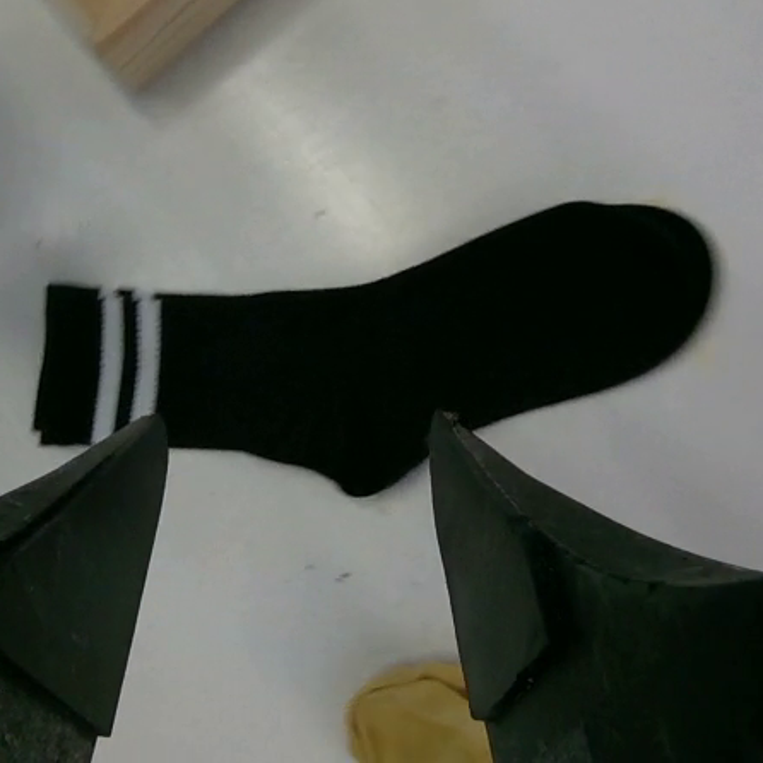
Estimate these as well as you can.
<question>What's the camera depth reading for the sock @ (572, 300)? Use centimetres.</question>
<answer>29.4</answer>
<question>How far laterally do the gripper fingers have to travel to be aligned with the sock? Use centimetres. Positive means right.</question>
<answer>11.5</answer>
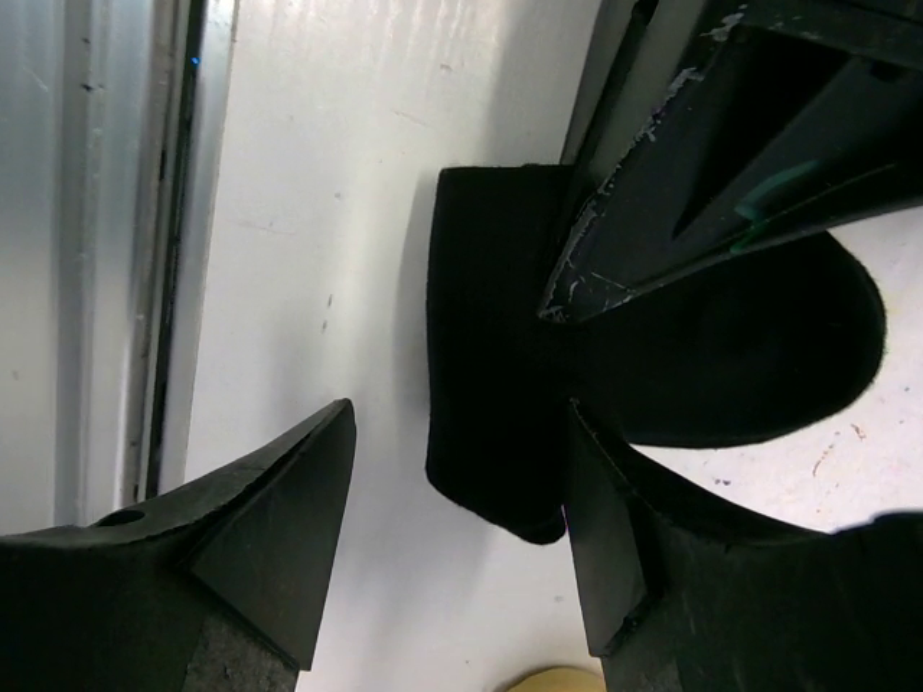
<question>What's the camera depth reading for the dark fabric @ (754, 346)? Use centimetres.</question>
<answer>17.5</answer>
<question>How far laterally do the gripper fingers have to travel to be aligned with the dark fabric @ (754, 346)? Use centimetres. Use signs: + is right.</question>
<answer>9.2</answer>
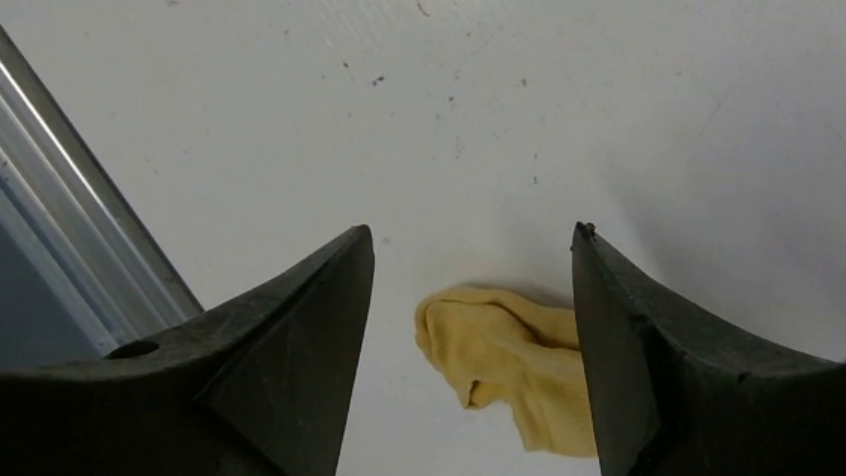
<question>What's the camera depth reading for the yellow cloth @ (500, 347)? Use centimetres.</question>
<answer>25.1</answer>
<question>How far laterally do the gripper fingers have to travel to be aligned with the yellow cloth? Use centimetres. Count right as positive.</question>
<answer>0.9</answer>
